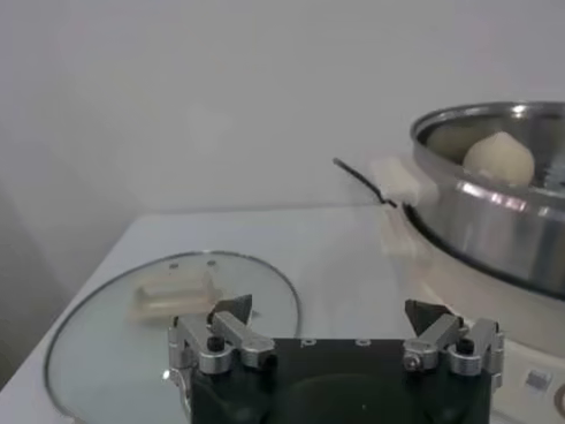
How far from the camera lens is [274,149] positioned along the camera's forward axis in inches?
24.33

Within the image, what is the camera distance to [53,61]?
0.57 m

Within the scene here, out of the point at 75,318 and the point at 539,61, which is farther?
the point at 539,61

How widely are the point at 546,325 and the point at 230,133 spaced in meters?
0.49

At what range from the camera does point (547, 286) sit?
0.24m

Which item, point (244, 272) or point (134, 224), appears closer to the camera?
point (244, 272)

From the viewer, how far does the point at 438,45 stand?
538 millimetres

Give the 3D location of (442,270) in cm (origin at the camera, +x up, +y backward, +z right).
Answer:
(-4.7, -29.8, 13.0)

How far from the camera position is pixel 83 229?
2.292 feet

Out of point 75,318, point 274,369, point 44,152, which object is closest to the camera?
point 274,369

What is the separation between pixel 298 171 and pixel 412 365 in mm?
508

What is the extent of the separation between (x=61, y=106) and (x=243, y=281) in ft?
1.30

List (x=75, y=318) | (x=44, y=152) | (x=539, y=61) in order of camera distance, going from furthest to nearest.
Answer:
(x=44, y=152)
(x=539, y=61)
(x=75, y=318)

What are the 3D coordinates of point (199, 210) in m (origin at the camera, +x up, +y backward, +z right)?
(0.003, -0.673, -0.144)

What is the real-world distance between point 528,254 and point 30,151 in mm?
704

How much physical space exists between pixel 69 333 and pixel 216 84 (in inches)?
15.10

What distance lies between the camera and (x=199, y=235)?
23.81 inches

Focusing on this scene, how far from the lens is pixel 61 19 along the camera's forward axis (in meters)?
0.55

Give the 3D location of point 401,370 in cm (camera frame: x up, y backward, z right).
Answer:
(-6.1, -14.3, 4.6)

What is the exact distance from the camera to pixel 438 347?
0.497 feet

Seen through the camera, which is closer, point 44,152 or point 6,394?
point 6,394

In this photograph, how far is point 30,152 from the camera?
0.64 metres

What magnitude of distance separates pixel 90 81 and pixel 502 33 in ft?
2.01
